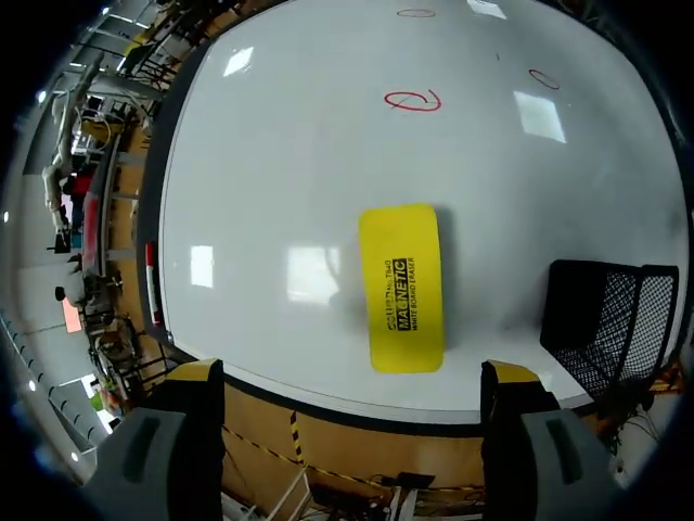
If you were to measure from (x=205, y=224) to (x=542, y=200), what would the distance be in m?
0.326

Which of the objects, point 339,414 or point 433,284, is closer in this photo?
point 433,284

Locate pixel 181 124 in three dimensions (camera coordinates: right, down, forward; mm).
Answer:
(-276, -228, 237)

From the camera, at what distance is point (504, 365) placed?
0.077 metres

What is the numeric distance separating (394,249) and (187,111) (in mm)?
394

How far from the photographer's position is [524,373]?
66 mm

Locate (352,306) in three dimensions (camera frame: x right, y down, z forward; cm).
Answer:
(0.0, 3.1, 17.4)

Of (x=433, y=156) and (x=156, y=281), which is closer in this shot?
(x=433, y=156)

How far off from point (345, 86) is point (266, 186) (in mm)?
119

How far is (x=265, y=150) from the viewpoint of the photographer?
0.617ft

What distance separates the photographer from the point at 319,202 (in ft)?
0.577

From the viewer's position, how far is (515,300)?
0.453ft

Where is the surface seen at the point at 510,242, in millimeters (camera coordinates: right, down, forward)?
(114, -17, 137)

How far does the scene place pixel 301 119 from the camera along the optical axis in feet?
0.576

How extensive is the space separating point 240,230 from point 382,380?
0.188 m

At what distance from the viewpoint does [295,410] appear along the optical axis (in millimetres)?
211

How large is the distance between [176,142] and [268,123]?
8.16 inches

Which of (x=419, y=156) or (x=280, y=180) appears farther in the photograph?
(x=280, y=180)

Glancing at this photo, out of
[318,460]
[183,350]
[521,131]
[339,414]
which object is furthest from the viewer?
[183,350]

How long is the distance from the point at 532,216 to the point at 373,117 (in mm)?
147

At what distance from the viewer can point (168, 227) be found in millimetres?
246

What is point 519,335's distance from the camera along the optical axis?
0.138 metres

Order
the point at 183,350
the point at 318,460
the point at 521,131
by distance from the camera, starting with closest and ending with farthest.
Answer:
the point at 521,131 → the point at 318,460 → the point at 183,350
